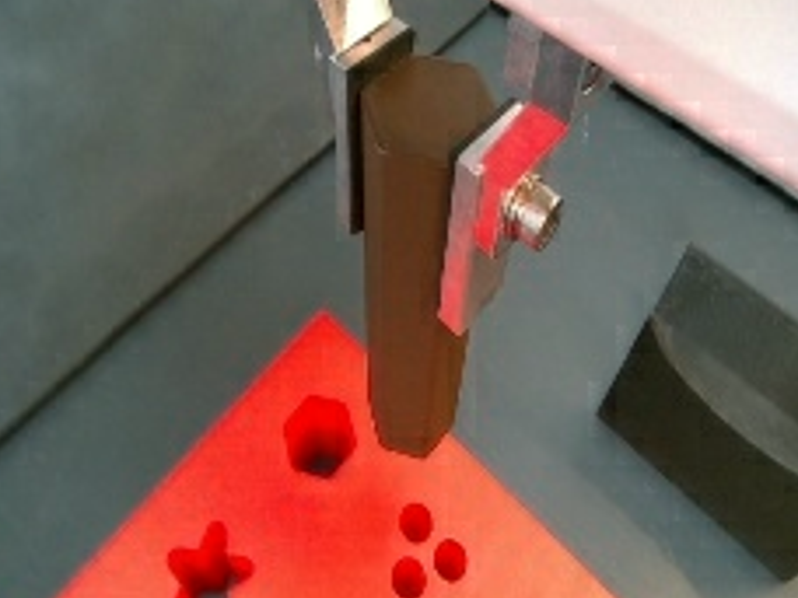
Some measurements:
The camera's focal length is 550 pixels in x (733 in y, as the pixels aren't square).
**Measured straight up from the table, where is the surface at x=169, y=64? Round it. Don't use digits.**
Eight centimetres

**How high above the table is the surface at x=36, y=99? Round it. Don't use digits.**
Nine centimetres

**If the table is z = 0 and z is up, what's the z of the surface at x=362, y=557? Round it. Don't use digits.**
Five centimetres

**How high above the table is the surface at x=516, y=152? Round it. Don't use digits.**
Twenty-two centimetres

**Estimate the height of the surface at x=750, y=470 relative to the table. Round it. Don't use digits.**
Four centimetres

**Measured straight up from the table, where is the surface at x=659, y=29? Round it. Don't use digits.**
Twenty-five centimetres

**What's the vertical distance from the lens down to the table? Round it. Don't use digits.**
Twenty-nine centimetres

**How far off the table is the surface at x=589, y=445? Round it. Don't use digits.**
Zero centimetres

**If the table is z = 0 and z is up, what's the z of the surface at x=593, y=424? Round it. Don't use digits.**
Zero centimetres

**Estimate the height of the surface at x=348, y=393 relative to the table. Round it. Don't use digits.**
Five centimetres

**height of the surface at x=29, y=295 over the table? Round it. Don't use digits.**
Four centimetres

